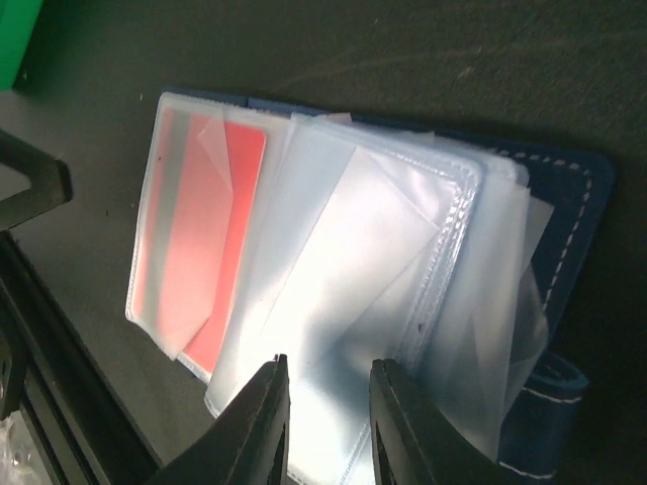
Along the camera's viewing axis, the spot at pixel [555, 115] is 8 cm out.
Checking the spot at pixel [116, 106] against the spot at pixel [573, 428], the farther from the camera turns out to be the spot at pixel [116, 106].
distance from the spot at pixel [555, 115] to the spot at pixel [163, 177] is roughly 13 cm
